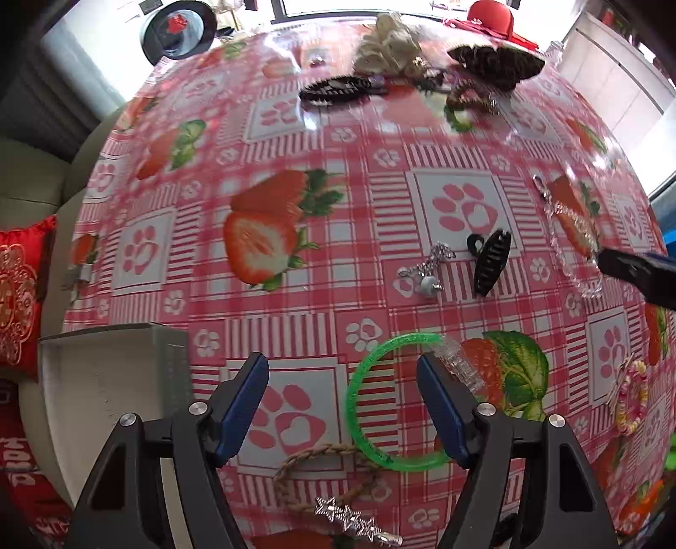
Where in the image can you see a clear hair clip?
(461, 368)

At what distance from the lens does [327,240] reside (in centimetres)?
15.7

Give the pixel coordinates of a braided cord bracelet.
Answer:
[296,460]

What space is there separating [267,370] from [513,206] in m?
0.193

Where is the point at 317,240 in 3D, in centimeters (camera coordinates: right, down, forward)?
(-1.4, -2.9, 15.8)

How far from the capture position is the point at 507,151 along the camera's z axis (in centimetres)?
17.0

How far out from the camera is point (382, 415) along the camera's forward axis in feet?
0.424

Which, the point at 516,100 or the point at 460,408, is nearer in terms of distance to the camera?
the point at 460,408

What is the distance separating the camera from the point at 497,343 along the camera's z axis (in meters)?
0.133

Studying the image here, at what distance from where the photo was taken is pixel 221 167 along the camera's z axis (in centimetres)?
18.3

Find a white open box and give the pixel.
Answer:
[106, 380]

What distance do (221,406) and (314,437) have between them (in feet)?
0.255

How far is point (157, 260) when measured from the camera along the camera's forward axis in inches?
6.53

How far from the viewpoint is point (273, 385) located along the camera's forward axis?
13.7 cm

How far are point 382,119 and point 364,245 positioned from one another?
0.397ft

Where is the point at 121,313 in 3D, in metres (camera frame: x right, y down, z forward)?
(-0.180, 0.021, 0.158)

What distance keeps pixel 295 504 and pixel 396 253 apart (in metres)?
0.168

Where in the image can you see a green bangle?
(352, 401)

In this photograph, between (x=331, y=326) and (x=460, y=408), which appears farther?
(x=331, y=326)

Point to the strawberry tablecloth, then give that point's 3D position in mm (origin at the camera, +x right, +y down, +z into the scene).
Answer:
(296, 169), at (-32, -86, 174)

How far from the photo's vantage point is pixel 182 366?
0.132 metres

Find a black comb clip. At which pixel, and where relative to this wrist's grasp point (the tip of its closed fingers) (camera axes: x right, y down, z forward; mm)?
(334, 89), offset (-5, -217, 58)

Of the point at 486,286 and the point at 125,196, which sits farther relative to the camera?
the point at 125,196
